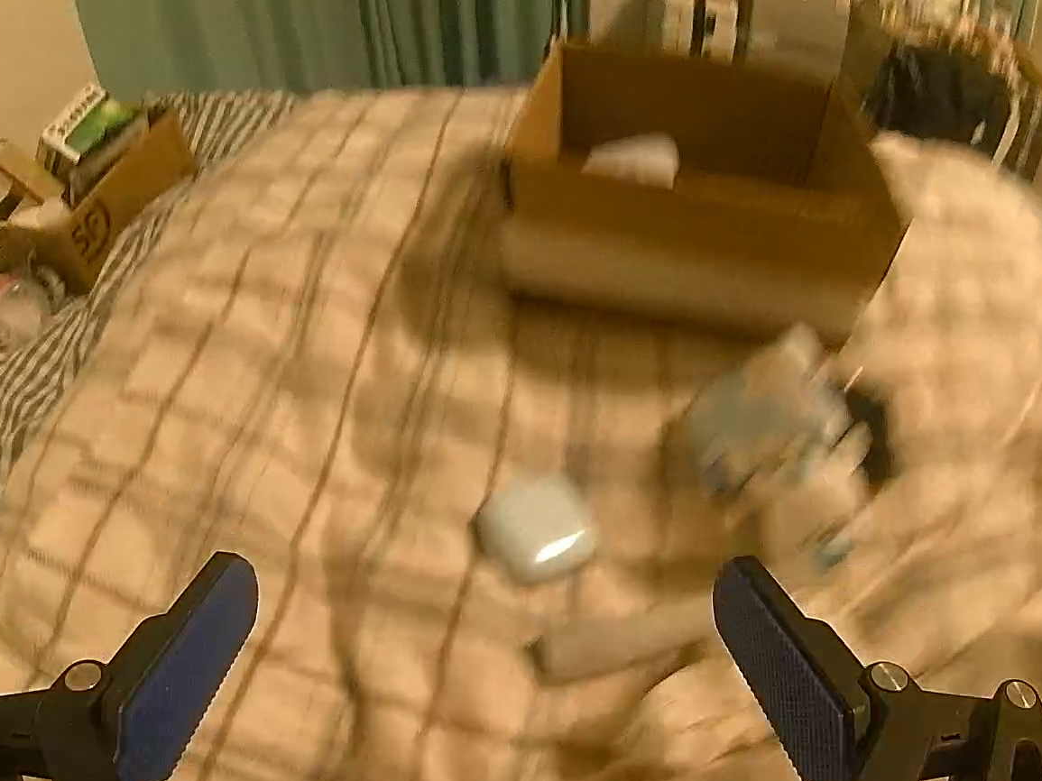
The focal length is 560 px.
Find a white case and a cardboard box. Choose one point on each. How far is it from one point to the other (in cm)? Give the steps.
White case: at (535, 533), depth ~ 24.8 cm
Cardboard box: at (696, 235), depth ~ 25.5 cm
Difference across the image ~ 16.5 cm
Depth difference = 25.5 - 24.8 = 0.7 cm
Straight-line distance = sqrt(difference across the image**2 + depth difference**2) = sqrt(16.5**2 + 0.7**2) = 16.5 cm
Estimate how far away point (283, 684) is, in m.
0.20
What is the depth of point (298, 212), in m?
0.37
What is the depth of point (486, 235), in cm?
35.7
